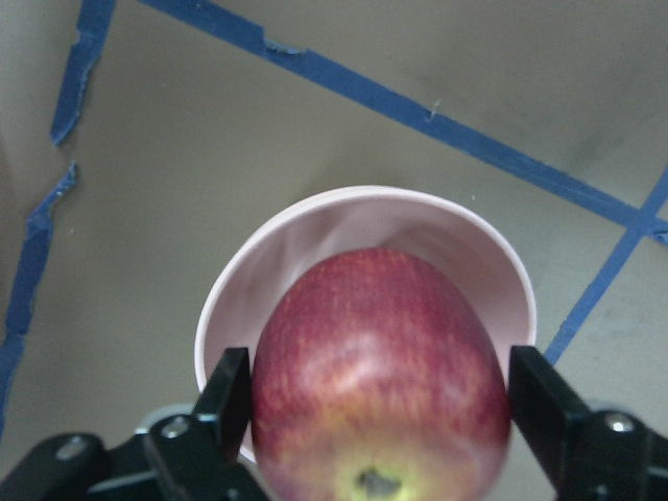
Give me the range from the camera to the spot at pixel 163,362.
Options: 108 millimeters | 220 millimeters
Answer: 220 millimeters
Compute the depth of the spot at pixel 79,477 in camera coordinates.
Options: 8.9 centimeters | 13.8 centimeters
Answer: 8.9 centimeters
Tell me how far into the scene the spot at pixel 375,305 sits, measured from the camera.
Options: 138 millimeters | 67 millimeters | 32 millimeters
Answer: 138 millimeters
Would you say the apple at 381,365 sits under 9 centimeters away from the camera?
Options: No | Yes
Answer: No
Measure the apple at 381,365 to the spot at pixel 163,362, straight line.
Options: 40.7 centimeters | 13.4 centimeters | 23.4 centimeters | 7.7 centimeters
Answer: 13.4 centimeters
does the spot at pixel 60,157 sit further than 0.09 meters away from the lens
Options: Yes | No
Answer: Yes
